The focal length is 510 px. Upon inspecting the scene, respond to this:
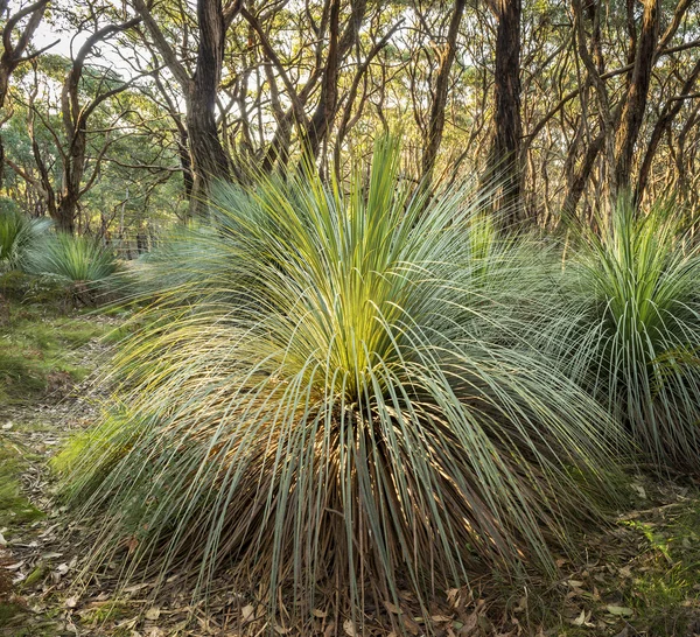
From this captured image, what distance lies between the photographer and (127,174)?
18.1 metres

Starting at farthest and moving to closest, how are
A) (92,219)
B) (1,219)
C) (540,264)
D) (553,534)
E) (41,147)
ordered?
(92,219)
(41,147)
(1,219)
(540,264)
(553,534)

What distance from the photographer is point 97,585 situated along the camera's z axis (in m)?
1.73

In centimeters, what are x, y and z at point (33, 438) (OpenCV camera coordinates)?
(-176, 66, 282)

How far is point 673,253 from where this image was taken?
9.71 feet

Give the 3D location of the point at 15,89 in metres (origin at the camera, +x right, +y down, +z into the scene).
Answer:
(-8.99, -6.17, 13.66)

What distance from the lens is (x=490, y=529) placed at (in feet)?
5.29

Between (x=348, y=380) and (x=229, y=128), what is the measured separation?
11.8 meters

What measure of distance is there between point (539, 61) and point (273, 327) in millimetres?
11593

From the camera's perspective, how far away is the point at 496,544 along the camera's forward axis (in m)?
1.60

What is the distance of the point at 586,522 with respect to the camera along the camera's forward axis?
195cm

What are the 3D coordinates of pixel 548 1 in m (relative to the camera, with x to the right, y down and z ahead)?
(3.80, -6.05, 9.70)

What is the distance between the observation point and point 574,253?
3197 mm

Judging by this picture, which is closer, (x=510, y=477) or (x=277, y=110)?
(x=510, y=477)

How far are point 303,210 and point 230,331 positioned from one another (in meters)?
0.67

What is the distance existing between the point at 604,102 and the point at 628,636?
502 cm

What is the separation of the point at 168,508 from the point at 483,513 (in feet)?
3.58

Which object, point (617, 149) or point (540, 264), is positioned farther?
point (617, 149)

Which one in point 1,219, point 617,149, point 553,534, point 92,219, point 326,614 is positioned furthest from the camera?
point 92,219

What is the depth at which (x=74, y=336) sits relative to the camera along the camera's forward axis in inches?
188

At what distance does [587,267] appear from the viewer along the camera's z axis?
115 inches

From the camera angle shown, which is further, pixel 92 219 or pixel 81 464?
pixel 92 219

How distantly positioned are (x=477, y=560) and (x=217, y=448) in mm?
1030
